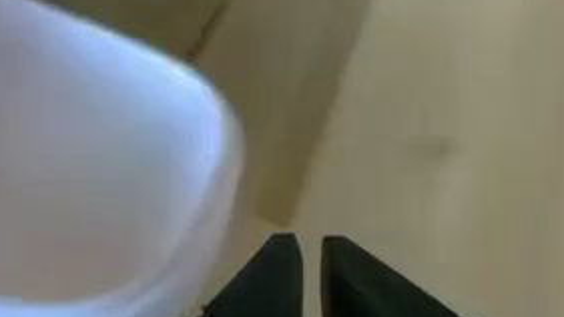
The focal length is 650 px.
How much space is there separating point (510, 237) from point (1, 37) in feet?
0.49

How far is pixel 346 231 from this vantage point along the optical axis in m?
0.18

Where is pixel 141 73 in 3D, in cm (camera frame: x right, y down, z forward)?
(-3.6, -2.2, 16.5)

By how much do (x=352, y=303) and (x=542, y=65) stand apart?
180 millimetres

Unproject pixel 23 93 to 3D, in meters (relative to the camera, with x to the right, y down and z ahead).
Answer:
(-0.064, -0.016, 0.156)

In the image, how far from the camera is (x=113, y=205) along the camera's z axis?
14.7 cm

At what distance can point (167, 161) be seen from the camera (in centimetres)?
15.5

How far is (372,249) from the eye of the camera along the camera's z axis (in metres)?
0.18

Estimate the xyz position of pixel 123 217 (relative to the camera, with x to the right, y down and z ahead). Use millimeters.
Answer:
(-36, 13, 146)

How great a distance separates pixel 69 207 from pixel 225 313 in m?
0.08

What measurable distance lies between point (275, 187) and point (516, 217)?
73mm

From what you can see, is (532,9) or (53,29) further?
(532,9)

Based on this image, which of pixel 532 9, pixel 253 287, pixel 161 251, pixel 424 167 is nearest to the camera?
pixel 253 287

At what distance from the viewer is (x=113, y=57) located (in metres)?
0.17

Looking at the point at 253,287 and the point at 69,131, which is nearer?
the point at 253,287

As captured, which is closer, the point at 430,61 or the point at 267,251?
the point at 267,251

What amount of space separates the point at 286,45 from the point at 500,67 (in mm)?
76

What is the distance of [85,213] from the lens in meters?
0.14

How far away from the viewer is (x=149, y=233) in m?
0.14

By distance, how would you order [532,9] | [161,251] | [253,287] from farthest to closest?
[532,9], [161,251], [253,287]

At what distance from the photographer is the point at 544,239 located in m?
0.19

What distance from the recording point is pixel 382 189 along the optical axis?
0.624 ft

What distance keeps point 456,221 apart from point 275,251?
0.11m
